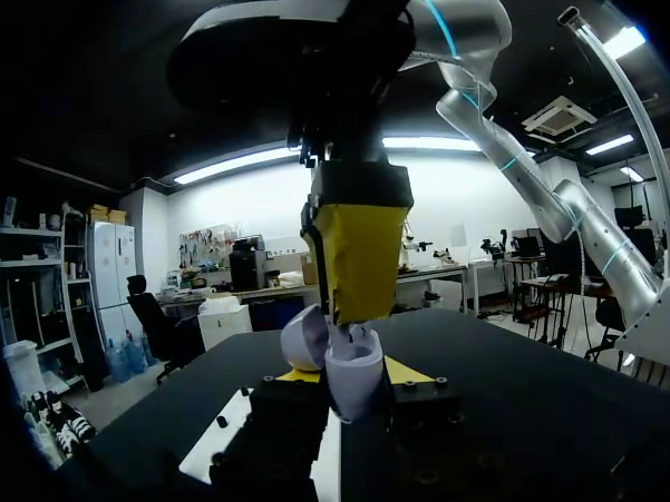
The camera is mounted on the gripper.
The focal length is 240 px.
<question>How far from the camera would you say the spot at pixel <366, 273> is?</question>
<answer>Roughly 2.7 in.</answer>
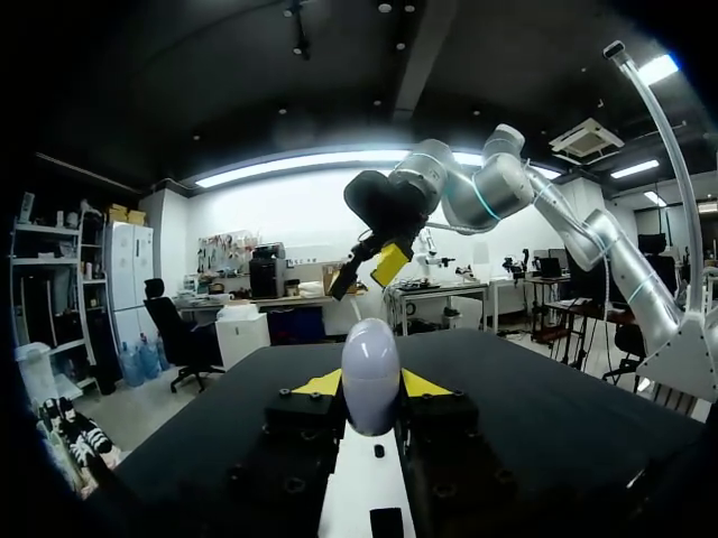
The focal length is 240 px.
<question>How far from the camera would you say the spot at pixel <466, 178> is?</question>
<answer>Roughly 14.8 in.</answer>
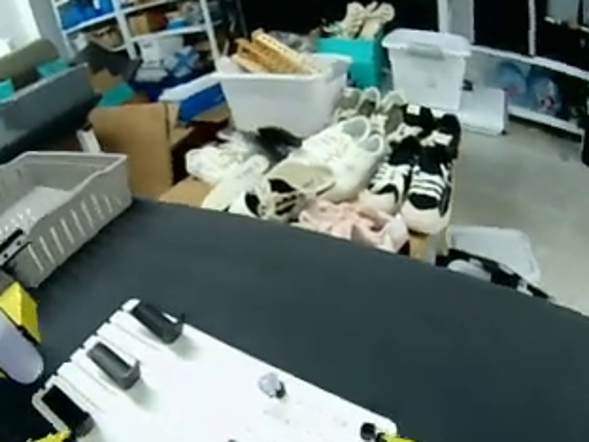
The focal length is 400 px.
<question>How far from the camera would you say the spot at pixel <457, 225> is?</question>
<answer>Roughly 67.1 in.</answer>
